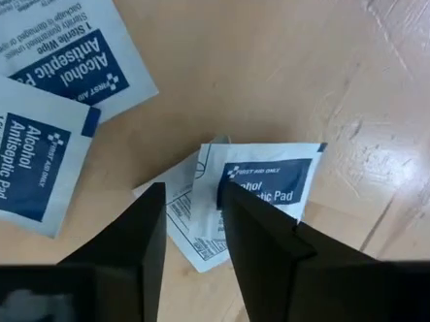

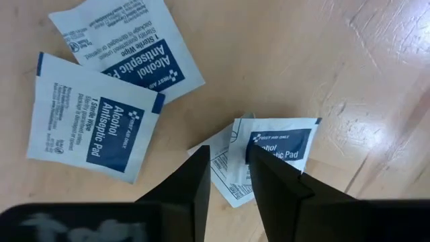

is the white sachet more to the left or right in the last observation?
left
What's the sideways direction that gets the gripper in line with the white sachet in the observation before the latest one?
left
